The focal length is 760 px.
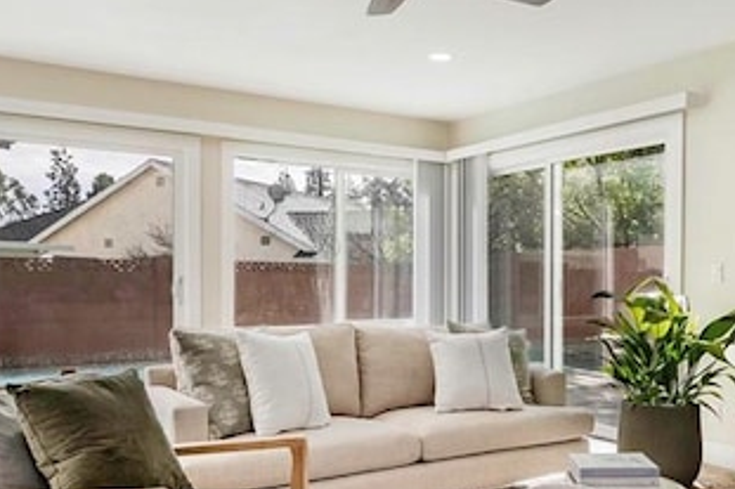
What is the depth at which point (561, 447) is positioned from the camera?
12.1 ft

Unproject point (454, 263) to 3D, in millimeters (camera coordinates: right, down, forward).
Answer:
(778, 172, 6587)

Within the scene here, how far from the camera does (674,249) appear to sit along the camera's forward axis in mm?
4523

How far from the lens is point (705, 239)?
4.36 m

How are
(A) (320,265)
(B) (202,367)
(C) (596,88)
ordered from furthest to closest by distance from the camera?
(A) (320,265)
(C) (596,88)
(B) (202,367)

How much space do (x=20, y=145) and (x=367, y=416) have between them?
3.13 m

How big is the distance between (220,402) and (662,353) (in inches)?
83.7

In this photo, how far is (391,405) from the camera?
12.6ft

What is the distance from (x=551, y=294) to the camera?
5.66 metres

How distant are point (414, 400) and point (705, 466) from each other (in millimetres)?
1798

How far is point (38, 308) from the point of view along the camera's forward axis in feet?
17.8

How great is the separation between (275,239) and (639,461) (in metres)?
4.23

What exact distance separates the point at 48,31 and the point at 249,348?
2373 millimetres

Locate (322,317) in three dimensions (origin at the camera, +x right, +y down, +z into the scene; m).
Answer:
(-0.34, 0.61, 6.35)

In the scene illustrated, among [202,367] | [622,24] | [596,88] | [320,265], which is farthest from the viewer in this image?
[320,265]

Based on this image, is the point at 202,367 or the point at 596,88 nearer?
the point at 202,367

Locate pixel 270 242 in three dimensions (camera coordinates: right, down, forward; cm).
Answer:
(-73, 0, 620)

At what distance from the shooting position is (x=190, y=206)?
578cm

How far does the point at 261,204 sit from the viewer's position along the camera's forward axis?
6.19 m

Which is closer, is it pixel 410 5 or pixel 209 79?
pixel 410 5

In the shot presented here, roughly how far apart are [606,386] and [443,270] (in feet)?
6.38

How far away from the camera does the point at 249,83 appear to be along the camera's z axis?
5.73m

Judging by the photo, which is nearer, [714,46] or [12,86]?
[714,46]
